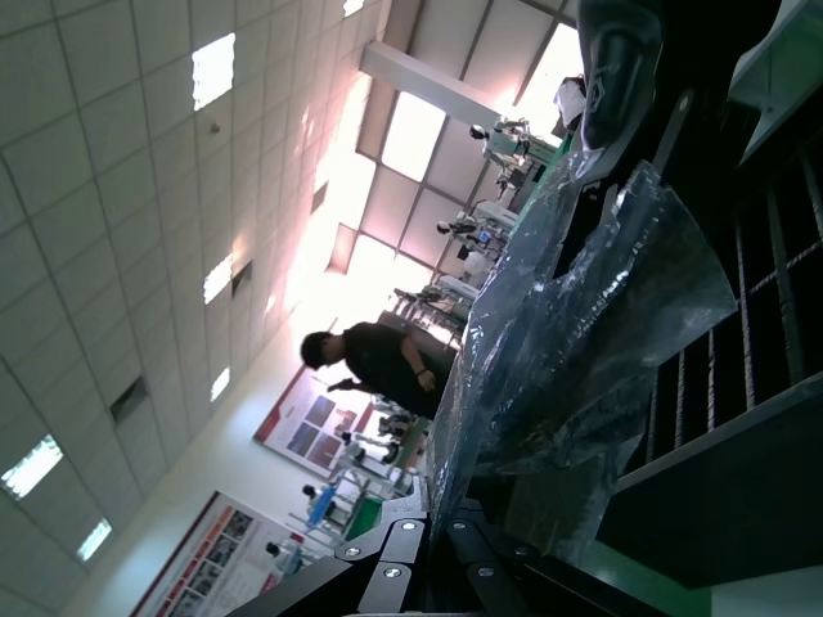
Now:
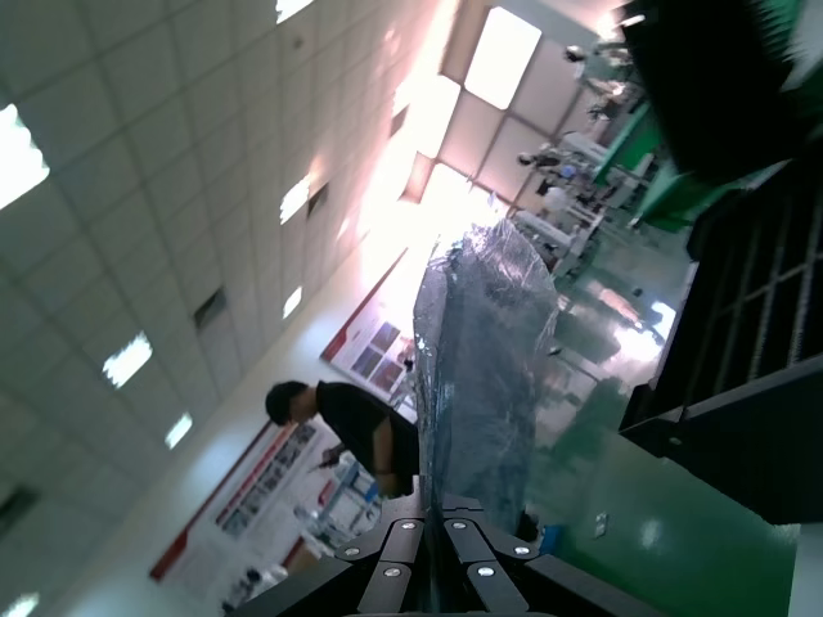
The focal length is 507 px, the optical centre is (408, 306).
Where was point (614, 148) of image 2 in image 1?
[523, 212]
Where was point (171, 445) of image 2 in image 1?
[85, 558]
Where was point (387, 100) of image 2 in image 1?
[307, 178]
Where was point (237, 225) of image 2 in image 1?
[157, 310]
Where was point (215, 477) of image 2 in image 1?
[139, 588]
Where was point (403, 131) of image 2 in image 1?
[324, 206]
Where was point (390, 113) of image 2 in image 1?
[311, 190]
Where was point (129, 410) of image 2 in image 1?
[34, 524]
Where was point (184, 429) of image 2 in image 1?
[100, 538]
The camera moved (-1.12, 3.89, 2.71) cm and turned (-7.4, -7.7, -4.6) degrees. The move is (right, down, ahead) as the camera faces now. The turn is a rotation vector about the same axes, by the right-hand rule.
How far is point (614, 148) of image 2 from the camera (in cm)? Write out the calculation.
Same point in image 1: (523, 212)
Lens distortion: small
With the camera's turn undone = (523, 212) rotated by (7.4, 7.7, 4.6) degrees = (613, 150)
Parallax in y = 150 − 148 = 2 px, too small to triangulate
Estimated depth ≈ 467.1 cm
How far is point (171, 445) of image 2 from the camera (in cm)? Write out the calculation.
Same point in image 1: (85, 558)
Lens distortion: small
With the camera's turn undone = (85, 558) rotated by (7.4, 7.7, 4.6) degrees = (172, 446)
Parallax in x = 172 − 171 = 1 px, too small to triangulate
Estimated depth ≈ 729.8 cm
